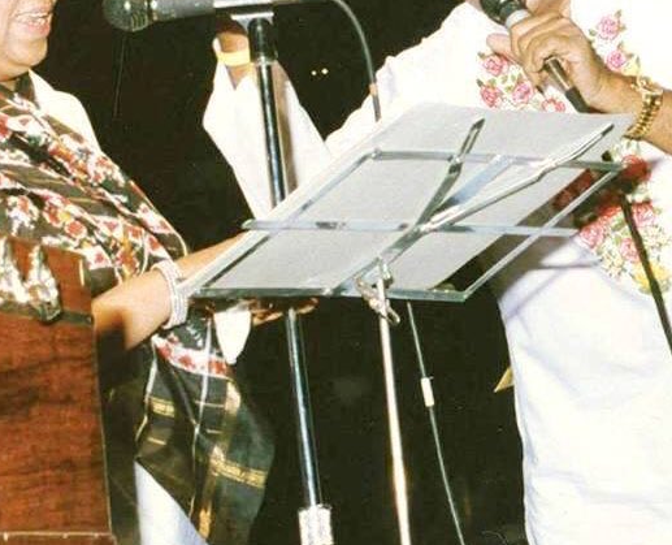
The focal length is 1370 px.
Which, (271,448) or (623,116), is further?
(271,448)

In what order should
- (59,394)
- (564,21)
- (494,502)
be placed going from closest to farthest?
(59,394) < (564,21) < (494,502)

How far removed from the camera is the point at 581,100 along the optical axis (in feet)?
6.61

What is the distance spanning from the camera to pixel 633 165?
2.54 meters

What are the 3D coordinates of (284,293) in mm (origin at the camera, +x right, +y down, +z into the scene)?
(-72, 29, 1893)

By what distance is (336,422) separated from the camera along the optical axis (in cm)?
454

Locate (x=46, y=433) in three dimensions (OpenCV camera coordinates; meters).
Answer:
(-0.31, 0.17, 1.48)

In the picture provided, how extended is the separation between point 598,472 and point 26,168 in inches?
46.0

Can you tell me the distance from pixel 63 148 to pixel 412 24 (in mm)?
2733

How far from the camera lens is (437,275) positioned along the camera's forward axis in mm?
2115

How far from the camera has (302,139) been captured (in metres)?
2.71

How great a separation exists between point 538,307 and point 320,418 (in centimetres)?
206

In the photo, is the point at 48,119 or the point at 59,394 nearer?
the point at 59,394

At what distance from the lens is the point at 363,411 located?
458 cm

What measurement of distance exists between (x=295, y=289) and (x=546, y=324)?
0.81 meters

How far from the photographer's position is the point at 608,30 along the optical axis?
2.63 m

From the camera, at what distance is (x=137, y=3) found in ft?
6.83

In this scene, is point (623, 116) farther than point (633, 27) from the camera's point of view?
No

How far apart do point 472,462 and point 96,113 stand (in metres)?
1.67

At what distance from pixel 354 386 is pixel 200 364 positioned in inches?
91.9

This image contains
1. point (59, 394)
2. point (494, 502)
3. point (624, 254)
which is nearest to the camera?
point (59, 394)

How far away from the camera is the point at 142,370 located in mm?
2273

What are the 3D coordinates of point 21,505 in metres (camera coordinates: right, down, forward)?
(-0.32, 0.24, 1.40)
